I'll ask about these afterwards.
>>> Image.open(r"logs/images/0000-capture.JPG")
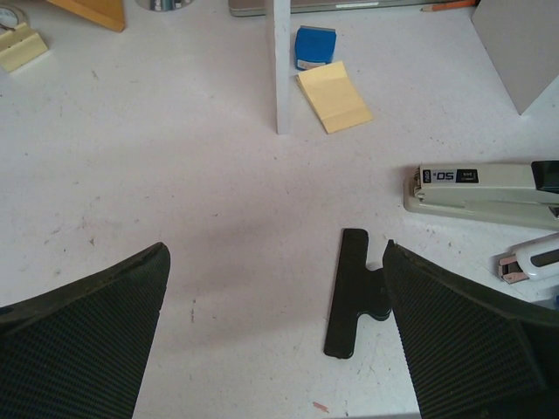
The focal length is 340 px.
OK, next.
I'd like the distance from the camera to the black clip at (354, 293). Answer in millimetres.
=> 258mm.
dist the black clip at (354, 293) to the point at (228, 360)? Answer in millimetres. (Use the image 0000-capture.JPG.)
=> 105mm.
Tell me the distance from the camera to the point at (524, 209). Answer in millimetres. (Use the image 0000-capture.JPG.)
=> 283mm.
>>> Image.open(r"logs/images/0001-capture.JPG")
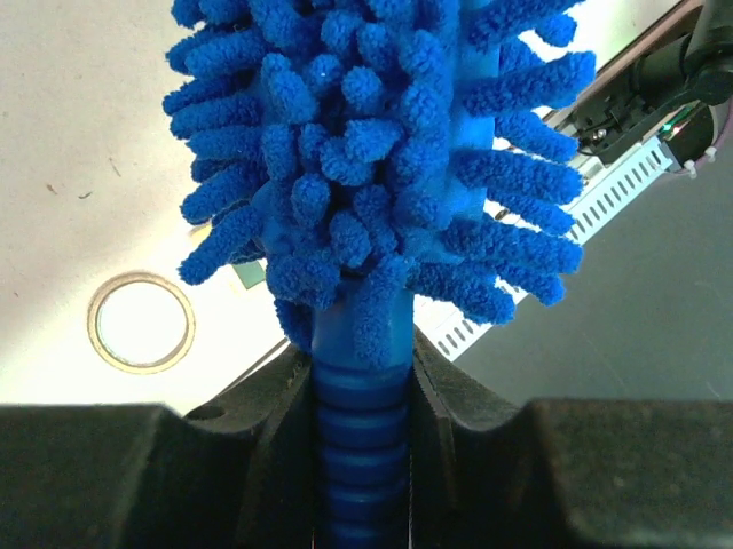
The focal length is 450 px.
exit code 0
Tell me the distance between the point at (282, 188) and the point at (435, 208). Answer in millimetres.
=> 32mm.
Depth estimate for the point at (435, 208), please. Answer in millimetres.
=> 84mm.
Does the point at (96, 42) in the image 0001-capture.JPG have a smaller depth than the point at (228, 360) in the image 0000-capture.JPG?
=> No.
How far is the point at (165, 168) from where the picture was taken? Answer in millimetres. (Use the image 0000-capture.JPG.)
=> 319mm.
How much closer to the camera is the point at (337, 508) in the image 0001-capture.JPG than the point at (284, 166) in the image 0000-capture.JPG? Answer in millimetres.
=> 219mm.
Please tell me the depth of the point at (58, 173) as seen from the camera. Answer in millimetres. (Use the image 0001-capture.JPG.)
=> 392mm.
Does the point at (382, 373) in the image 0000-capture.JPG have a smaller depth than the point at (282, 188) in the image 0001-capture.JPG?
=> No.
